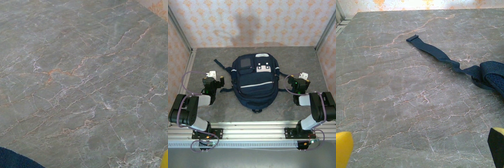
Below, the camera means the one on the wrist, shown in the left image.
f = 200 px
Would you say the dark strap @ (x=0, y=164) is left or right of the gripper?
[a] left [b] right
a
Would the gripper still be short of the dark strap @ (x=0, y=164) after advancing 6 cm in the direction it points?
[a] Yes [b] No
b
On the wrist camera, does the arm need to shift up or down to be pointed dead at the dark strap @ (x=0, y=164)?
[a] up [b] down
b
